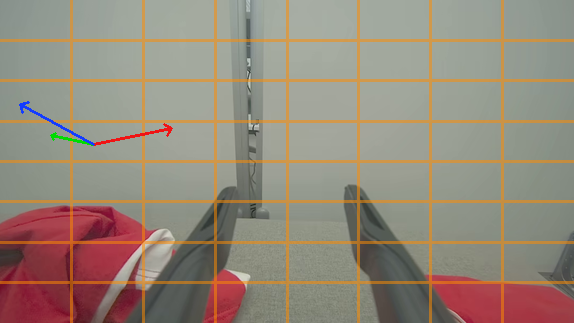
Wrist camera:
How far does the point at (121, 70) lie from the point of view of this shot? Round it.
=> around 65 centimetres
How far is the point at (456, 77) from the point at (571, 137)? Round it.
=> around 38 centimetres
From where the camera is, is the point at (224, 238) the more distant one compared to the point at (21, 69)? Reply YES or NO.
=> NO
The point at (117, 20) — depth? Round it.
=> around 62 centimetres
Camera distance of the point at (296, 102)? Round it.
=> around 68 centimetres
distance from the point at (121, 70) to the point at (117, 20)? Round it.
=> around 12 centimetres
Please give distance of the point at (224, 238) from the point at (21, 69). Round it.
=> around 93 centimetres
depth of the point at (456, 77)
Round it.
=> around 64 centimetres
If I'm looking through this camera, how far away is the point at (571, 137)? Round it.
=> around 68 centimetres
